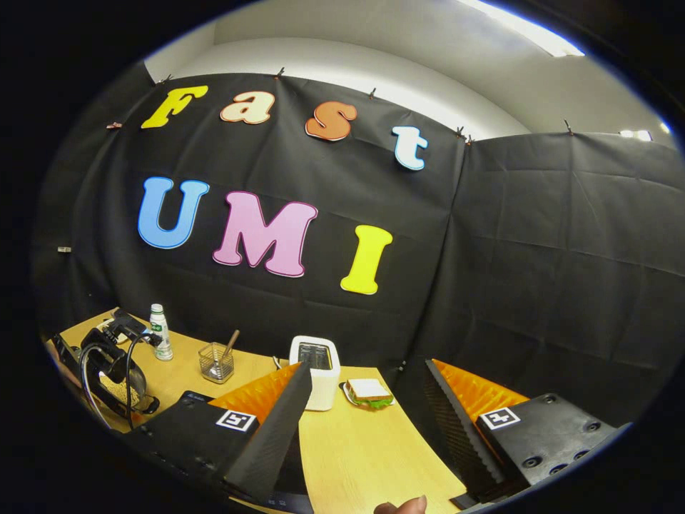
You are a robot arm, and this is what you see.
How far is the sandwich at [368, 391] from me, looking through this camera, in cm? 52.0
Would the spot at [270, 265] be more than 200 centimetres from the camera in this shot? no
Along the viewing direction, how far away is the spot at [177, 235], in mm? 785
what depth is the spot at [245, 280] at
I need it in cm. 86.0
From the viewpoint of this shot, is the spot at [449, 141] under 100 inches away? yes
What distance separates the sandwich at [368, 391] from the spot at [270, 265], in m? 0.626
